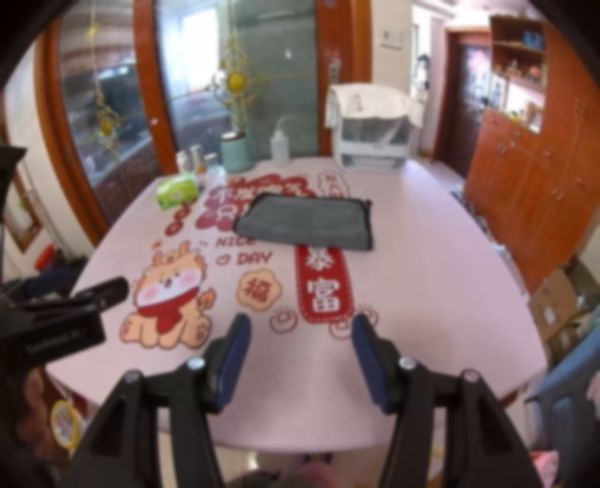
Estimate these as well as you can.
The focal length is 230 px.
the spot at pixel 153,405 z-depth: 63 millimeters
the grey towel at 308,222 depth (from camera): 515 millimeters
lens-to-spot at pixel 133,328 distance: 341 millimeters
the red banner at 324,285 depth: 407 millimeters
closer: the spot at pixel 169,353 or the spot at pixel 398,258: the spot at pixel 169,353
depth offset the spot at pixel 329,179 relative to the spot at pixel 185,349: 374 millimeters
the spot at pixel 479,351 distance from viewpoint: 283 millimeters
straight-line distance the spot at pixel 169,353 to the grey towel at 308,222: 393 millimeters
